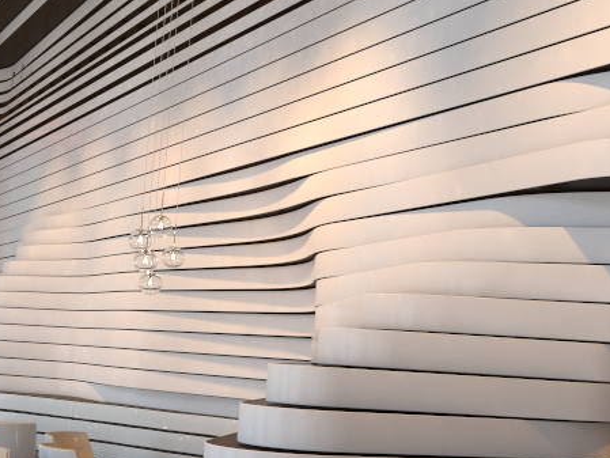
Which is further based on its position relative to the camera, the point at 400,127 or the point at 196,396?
the point at 196,396

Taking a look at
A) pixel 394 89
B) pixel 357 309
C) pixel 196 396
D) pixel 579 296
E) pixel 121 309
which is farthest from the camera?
pixel 121 309

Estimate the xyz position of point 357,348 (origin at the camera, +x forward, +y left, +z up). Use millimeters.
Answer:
(5413, -242, -543)

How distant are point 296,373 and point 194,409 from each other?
5707mm

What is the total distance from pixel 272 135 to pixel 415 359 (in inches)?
146

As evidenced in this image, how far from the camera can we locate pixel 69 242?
1318cm

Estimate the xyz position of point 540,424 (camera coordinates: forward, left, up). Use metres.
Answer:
(5.23, -1.04, -0.87)

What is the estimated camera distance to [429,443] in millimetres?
5080

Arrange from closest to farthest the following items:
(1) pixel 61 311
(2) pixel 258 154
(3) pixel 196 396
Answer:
(2) pixel 258 154, (3) pixel 196 396, (1) pixel 61 311

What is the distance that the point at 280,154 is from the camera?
858 centimetres

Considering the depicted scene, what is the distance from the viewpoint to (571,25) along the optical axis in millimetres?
5661

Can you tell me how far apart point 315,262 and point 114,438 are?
411 cm

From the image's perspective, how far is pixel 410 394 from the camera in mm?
5171

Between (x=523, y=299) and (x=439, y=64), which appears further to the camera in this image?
(x=439, y=64)

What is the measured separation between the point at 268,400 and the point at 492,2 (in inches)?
97.2

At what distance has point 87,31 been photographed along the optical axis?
14282mm

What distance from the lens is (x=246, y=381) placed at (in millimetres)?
10096

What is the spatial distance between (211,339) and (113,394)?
73.3 inches

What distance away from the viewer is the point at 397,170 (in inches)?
277

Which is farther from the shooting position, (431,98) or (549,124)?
(431,98)

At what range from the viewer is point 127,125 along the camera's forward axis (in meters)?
12.0

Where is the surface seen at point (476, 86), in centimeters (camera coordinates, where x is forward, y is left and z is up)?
(636, -91, 76)

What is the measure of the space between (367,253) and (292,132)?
166 centimetres
